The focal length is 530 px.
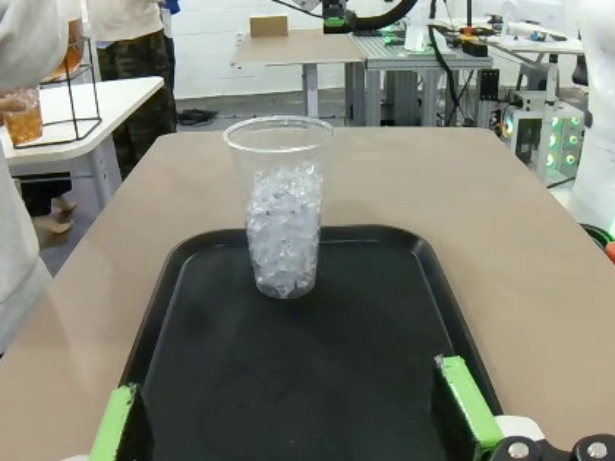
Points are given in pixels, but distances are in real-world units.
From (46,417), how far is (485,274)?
0.415 metres

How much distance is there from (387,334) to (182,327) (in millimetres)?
173

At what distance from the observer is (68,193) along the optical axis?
2530 mm

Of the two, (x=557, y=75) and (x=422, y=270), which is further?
(x=557, y=75)

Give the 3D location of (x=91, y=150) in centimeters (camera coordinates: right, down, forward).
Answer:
(-38.6, -14.5, 88.6)

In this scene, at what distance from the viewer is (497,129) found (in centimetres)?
261.8

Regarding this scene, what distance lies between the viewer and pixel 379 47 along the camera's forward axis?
8.166 feet

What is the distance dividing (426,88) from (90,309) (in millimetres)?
2347

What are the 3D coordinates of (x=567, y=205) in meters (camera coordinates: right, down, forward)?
(0.450, -0.043, 0.842)

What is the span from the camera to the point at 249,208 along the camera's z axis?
43.7 cm

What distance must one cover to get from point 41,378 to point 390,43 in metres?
2.500

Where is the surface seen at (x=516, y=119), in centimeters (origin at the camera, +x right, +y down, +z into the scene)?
(105.9, -56.2, 250.4)

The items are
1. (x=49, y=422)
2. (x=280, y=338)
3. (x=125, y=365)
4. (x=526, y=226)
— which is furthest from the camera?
(x=526, y=226)

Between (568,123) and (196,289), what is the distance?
2669mm

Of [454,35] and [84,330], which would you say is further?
[454,35]

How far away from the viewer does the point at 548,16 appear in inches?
83.51

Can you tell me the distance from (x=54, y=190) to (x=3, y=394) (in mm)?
2310

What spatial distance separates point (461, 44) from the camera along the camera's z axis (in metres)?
2.402

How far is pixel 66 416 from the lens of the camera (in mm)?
345

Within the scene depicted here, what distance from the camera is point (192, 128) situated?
3.780 m

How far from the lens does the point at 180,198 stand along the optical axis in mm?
671

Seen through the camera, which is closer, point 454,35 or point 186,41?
point 454,35

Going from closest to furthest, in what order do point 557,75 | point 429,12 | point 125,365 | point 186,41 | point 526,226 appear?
1. point 125,365
2. point 526,226
3. point 429,12
4. point 557,75
5. point 186,41
